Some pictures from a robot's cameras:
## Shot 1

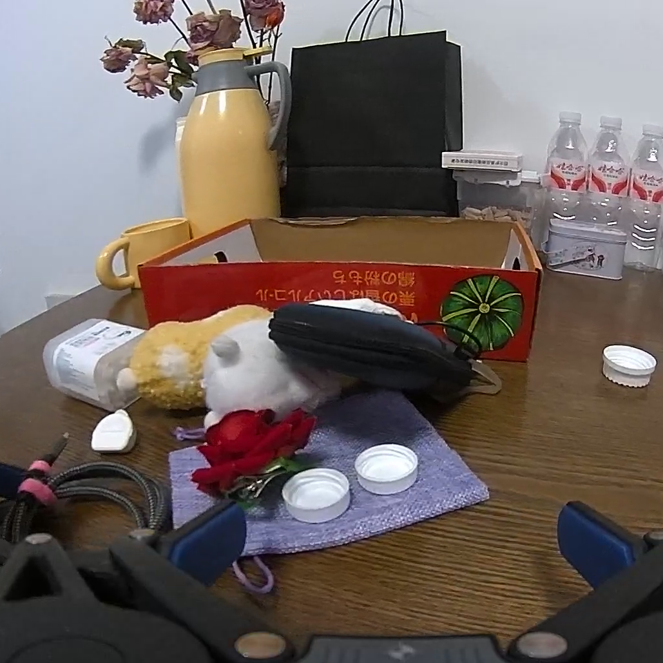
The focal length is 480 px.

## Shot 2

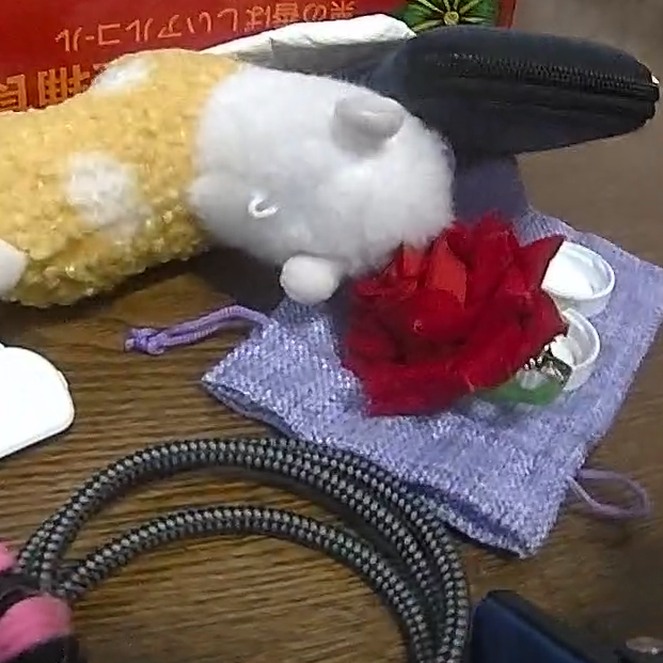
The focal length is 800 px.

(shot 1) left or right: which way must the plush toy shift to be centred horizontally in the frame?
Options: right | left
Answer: right
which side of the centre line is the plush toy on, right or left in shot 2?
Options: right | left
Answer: left
